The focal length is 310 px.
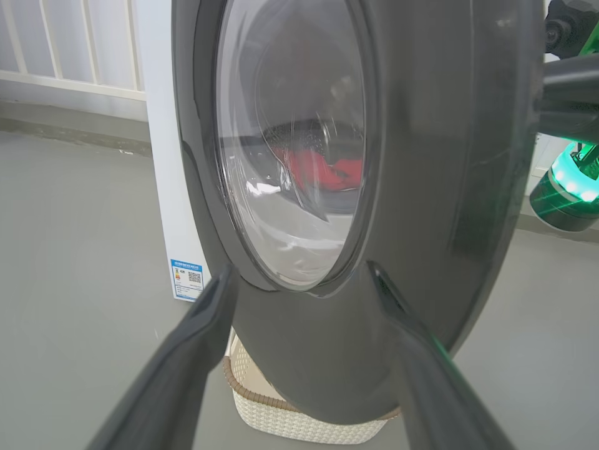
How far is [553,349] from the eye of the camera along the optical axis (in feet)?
2.370

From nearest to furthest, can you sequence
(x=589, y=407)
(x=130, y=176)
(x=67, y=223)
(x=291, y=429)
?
(x=291, y=429), (x=589, y=407), (x=67, y=223), (x=130, y=176)

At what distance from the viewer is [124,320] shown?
2.155 ft

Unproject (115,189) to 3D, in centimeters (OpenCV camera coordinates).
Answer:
(-67.8, -12.9, 113.7)

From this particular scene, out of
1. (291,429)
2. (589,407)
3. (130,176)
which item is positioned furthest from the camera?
(130,176)

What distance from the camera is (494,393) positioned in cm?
60.0

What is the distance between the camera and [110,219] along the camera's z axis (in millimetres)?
975

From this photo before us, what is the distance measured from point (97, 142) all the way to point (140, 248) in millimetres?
821

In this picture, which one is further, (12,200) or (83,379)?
(12,200)

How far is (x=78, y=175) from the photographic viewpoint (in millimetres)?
1196

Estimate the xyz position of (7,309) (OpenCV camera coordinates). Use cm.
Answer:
(-63.0, 18.2, 64.3)

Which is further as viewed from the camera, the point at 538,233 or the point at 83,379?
the point at 538,233

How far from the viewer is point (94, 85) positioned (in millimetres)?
1380

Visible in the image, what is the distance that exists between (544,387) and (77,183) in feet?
5.107

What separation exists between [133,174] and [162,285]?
2.308 feet

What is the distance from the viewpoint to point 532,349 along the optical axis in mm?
717

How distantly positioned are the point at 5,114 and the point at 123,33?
734mm

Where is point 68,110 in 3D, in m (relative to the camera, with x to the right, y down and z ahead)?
(-1.143, -0.564, 1.530)

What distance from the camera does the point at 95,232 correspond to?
905mm

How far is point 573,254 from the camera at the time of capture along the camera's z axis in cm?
115.5

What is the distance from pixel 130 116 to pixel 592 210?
1.725 metres

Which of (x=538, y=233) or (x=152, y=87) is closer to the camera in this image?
(x=152, y=87)

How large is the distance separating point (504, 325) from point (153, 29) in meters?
0.986
